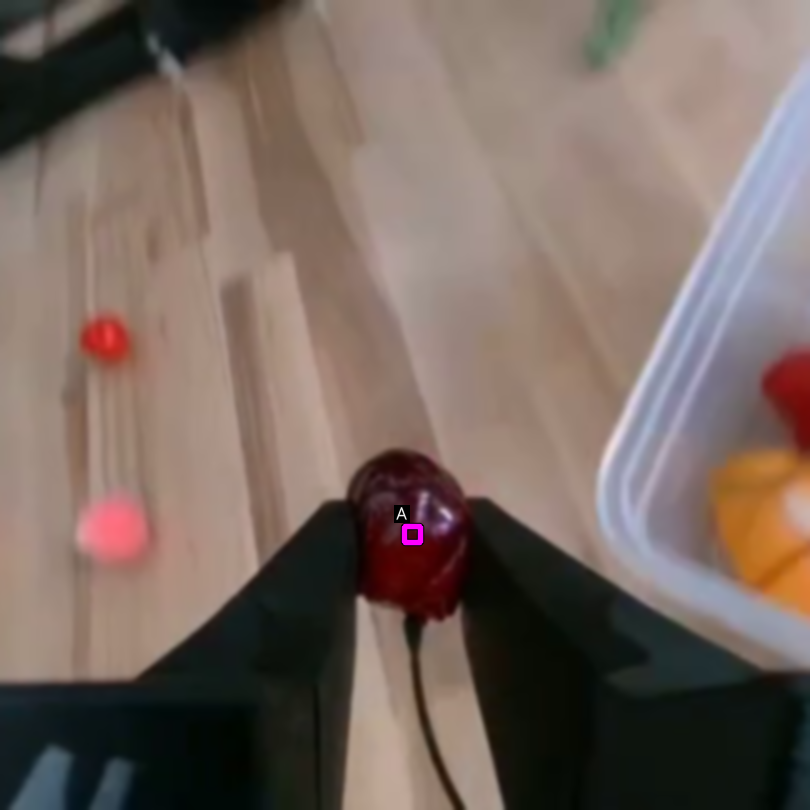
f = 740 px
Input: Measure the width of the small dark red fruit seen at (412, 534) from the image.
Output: 1.5 cm.
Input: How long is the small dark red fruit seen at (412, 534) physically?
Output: 2.3 cm.
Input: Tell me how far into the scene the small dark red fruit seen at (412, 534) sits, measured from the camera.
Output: 9.6 cm.
